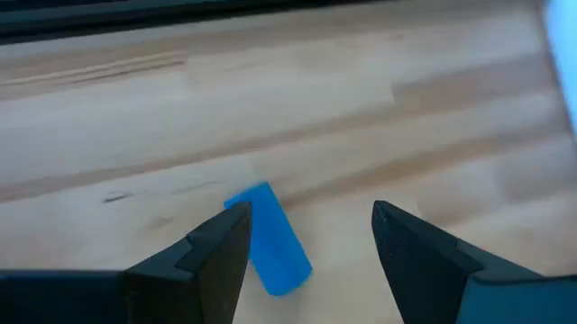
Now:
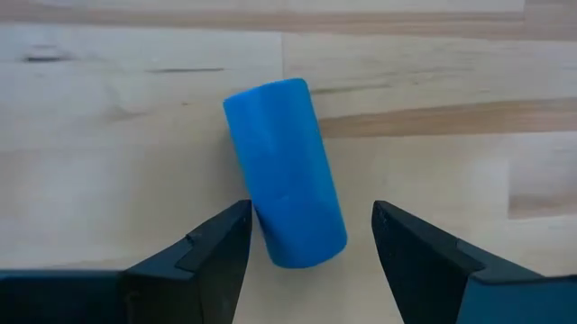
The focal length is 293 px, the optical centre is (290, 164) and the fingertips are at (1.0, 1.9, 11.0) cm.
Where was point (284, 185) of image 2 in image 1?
[264, 245]
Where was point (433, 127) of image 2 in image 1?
[355, 185]
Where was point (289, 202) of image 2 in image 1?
[269, 254]
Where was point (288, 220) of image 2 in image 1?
[270, 265]
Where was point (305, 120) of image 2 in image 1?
[272, 204]
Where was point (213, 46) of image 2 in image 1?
[210, 170]
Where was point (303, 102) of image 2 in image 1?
[269, 194]
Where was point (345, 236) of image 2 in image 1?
[308, 267]
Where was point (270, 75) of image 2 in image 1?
[247, 179]
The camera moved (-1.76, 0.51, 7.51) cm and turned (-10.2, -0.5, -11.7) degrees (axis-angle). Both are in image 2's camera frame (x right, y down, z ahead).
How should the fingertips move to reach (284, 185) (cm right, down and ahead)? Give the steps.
Match in image 1: (264, 245)
Lens distortion: small
With the camera's turn undone = (264, 245) rotated by (10.2, 0.5, 11.7) degrees = (257, 185)
Parallax in x = 257 - 284 = -27 px
Pixels from centre = 257 - 290 = -33 px
Depth = (focal length · move right - pixels from centre · move ahead) / parallax = (293 · (-1.76) - (-33) · 7.51) / (-27) = (-515.68 - (-247.83)) / (-27) = -267.85 / (-27) = 9.9 cm
Right of the camera = (x - centre x) · depth / focal length = (284 - 290) · 9.9 / 293 = -0.2 cm
Down from the camera = (y - centre y) · depth / focal length = (185 - 164) · 9.9 / 293 = 0.7 cm
Offset = (right, down, depth) - fingertips = (-0.2, 0.7, 9.9) - (1.0, 1.9, 11.0) = (-1.2, -1.2, -1.1) cm
Is that point where the fingertips would close? maybe
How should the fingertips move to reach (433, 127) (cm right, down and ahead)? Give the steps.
Match in image 1: (355, 185)
Lens distortion: small
With the camera's turn undone = (355, 185) rotated by (10.2, 0.5, 11.7) degrees = (357, 146)
Parallax in x = 357 - 433 = -76 px
Pixels from centre = 357 - 290 = 67 px
Depth = (focal length · move right - pixels from centre · move ahead) / parallax = (293 · (-1.76) - 67 · 7.51) / (-76) = (-515.68 - 503.17) / (-76) = -1018.85 / (-76) = 13.4 cm
Right of the camera = (x - centre x) · depth / focal length = (433 - 290) · 13.4 / 293 = 6.5 cm
Down from the camera = (y - centre y) · depth / focal length = (127 - 164) · 13.4 / 293 = -1.7 cm
Offset = (right, down, depth) - fingertips = (6.5, -1.7, 13.4) - (1.0, 1.9, 11.0) = (5.5, -3.6, 2.4) cm
Is that point where the fingertips would close? no
